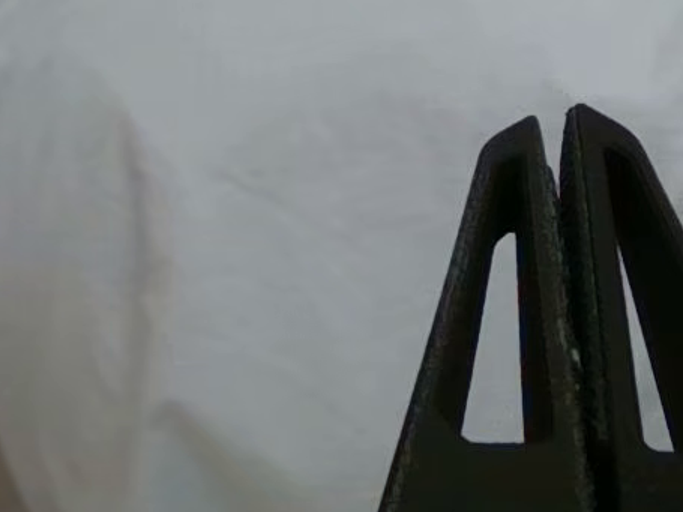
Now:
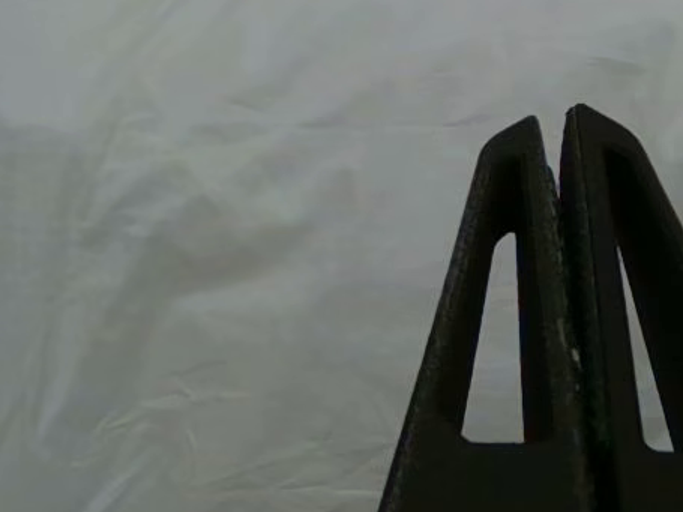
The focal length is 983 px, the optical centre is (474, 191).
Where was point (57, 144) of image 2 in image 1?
[632, 119]
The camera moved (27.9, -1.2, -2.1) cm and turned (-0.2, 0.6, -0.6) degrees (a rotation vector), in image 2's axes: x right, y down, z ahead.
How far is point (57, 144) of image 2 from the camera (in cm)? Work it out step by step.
In image 1: (632, 119)
Lens distortion: small
With the camera's turn undone = (632, 119) rotated by (0.2, -0.6, 0.6) degrees = (622, 117)
Parallax in x = 622 - 57 = 565 px
Pixels from centre = 622 - 474 = 148 px
Depth = (focal length × move right - pixels from centre × move ahead) / parallax = (983 × 27.9 - 148 × (-2.1)) / 565 = (27425.7 - (-310.8)) / 565 = 27736.5 / 565 = 49.1 cm
